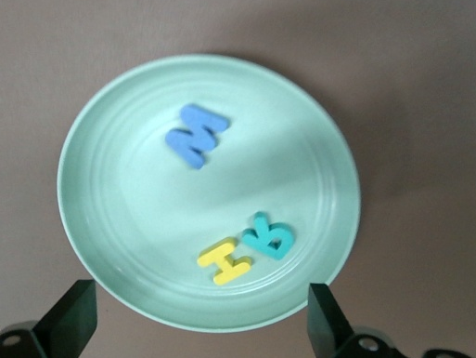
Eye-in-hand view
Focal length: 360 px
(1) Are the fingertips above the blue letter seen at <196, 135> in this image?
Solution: no
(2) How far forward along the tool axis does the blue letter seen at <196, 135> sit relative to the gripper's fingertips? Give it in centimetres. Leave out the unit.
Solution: 8.2
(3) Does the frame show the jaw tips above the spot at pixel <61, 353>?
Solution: yes
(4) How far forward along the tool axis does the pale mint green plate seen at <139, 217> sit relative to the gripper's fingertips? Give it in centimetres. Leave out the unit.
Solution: 10.5
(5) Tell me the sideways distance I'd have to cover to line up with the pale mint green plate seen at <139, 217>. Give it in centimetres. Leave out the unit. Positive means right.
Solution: -5.4
